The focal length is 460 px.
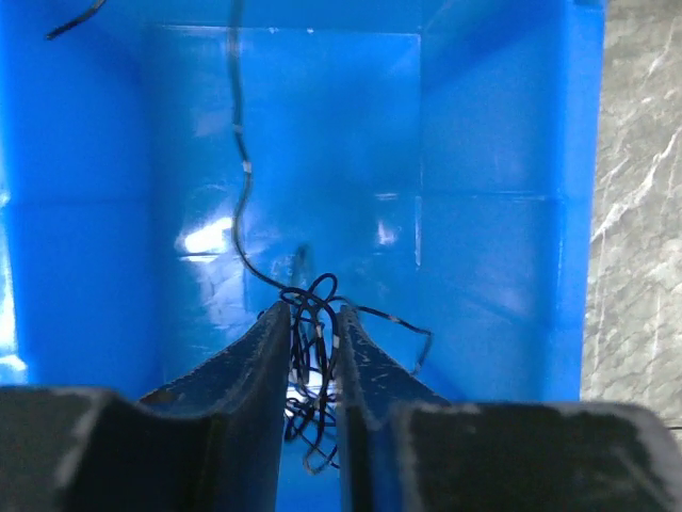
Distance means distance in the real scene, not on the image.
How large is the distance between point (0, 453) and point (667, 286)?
0.299 meters

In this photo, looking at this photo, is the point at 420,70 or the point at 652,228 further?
the point at 652,228

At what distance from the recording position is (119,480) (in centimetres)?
3.8

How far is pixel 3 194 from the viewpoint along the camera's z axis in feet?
0.331

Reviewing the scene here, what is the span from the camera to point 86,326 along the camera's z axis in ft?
0.459

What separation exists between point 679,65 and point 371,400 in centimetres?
26.0

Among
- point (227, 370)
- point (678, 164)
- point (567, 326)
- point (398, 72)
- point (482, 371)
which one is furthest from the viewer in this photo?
point (678, 164)

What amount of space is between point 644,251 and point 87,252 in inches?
10.39

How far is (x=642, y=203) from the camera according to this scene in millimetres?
243

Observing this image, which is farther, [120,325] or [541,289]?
[120,325]

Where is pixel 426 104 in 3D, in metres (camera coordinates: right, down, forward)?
(0.039, -0.069, 0.209)

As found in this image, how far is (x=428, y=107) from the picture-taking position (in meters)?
0.208

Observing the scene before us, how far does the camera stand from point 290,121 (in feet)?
0.694

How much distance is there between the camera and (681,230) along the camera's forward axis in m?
0.248

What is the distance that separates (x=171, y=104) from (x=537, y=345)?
0.575 ft

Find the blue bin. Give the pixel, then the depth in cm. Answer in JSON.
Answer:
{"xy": [488, 213], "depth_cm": 15.5}

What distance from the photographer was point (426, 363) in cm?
21.7

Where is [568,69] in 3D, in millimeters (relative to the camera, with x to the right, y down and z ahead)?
(57, -46, 115)
